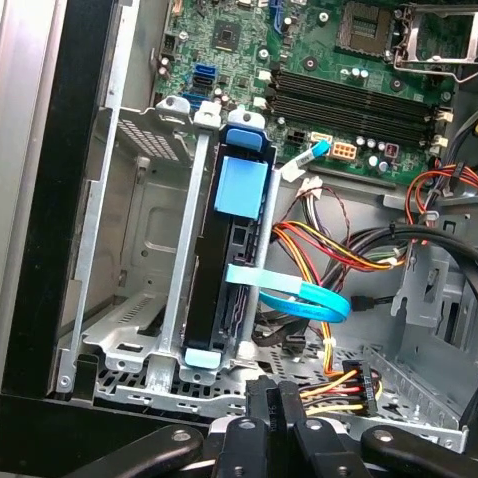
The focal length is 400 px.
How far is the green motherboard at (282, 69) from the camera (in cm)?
33.0
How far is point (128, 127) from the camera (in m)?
0.225
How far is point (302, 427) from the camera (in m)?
0.109
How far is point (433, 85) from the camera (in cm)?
32.3
